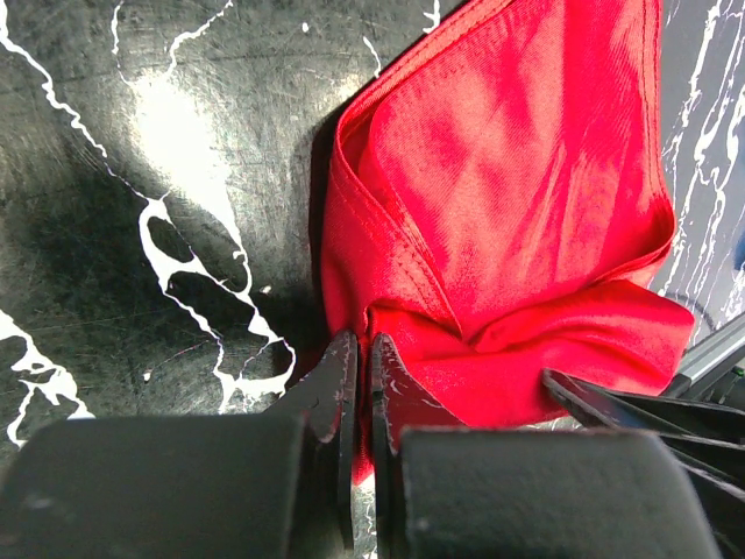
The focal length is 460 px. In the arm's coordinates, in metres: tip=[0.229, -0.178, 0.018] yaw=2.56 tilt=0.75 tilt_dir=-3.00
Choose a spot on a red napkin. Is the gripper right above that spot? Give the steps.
Red napkin: pixel (501, 218)
Going straight down, the gripper lands at: (349, 328)
Gap right in the picture: about 0.068 m
Gap up in the picture: about 0.031 m
Picture right, in the arm's axes = (cos(yaw), sin(yaw)) = (cos(2.56), sin(2.56)) = (-0.836, 0.549)
Picture up, in the arm's axes = (-sin(yaw), cos(yaw)) = (-0.549, -0.836)
Move = gap right * picture right + gap up * picture up = 0.068 * (-0.836, 0.549) + 0.031 * (-0.549, -0.836) = (-0.074, 0.011) m
New position = tip + move = (0.229, -0.178) + (-0.074, 0.011) = (0.155, -0.167) m
Length of the move = sqrt((-0.074)^2 + 0.011^2) = 0.075 m
Lined up (within 0.02 m)? 0.075 >= 0.02, so no
